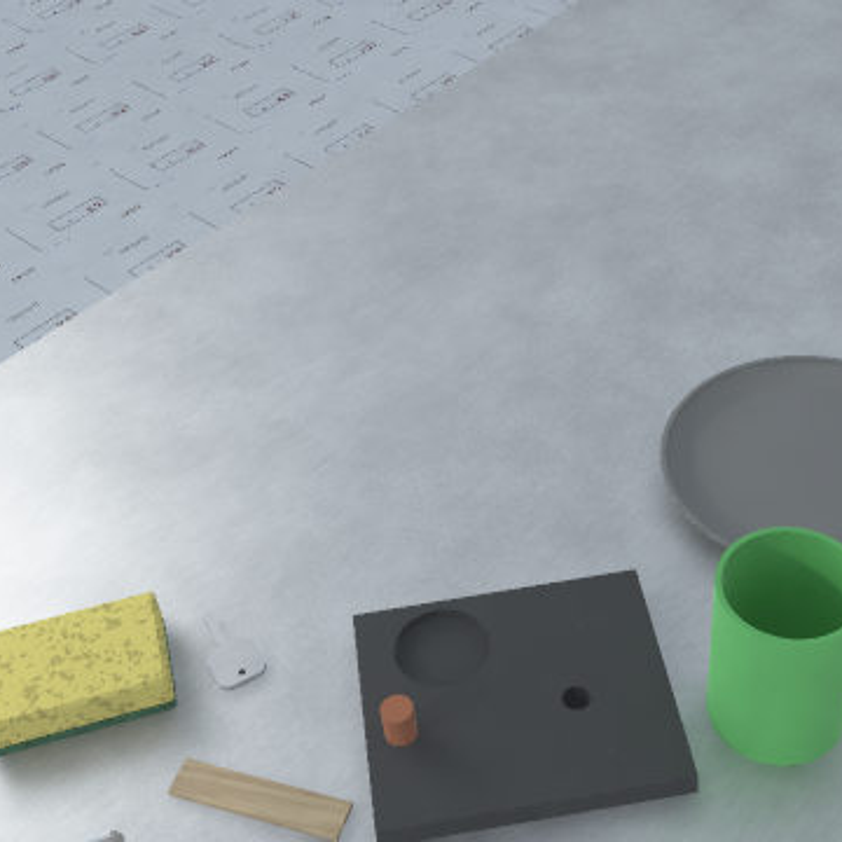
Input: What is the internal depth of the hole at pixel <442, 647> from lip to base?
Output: 0.007 m
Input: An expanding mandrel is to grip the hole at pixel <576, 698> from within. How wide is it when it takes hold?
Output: 0.015 m
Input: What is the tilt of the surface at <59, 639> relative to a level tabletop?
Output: 0 degrees
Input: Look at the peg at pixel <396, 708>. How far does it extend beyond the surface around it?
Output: 0.021 m
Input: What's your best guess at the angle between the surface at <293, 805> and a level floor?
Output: 0 degrees
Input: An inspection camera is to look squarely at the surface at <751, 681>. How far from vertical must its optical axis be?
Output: 90 degrees
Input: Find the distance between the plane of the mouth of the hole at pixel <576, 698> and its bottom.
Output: 0.012 m
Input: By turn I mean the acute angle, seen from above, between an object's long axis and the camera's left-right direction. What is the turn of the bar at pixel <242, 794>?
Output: 21 degrees
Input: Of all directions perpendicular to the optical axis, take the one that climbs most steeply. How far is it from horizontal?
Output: 47 degrees
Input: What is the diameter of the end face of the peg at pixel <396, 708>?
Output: 0.016 m
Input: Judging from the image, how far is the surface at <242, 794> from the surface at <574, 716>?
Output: 0.171 m
